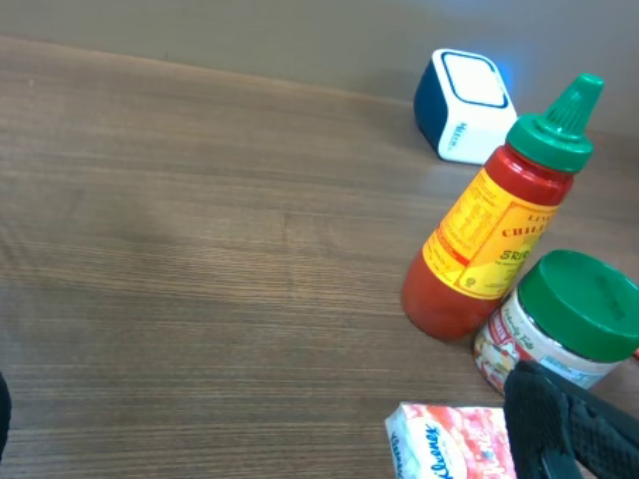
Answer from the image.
[request] If the camera had to face the green-lidded jar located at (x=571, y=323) squarely, which way would it rotate, right or left?
[reply] right
[request] If the picture were mirrored top-to-bottom, would the green-lidded jar then sit nearer the top edge than the red sauce bottle located at (x=478, y=247)?
[reply] yes
[request] For someone looking through this camera's viewfinder, is the red sauce bottle located at (x=478, y=247) on their right or left?
[reply] right
[request] If the photo is cropped starting at the upper edge, would the green-lidded jar be removed before the red sauce bottle located at (x=478, y=247)?
[reply] no
